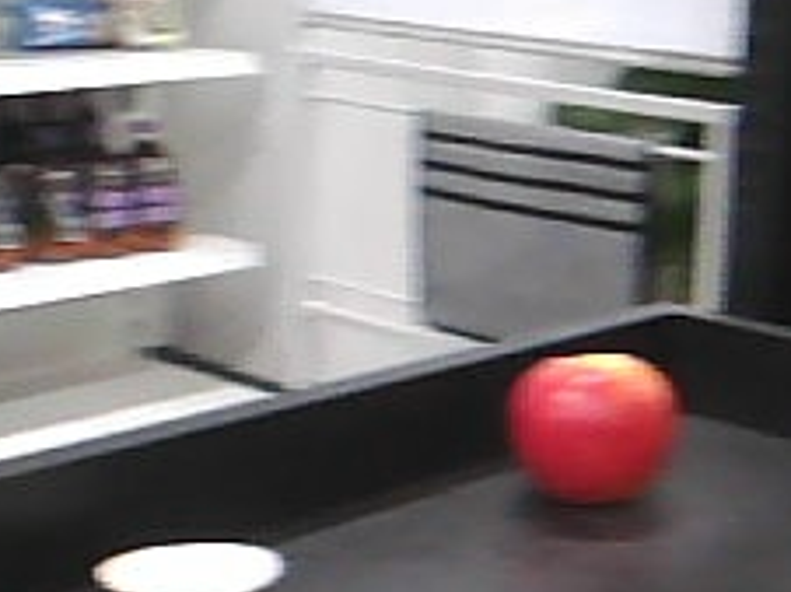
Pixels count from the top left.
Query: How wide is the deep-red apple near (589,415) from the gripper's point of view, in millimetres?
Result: About 97 millimetres.
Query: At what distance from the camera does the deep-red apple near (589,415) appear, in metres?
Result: About 0.979 metres.
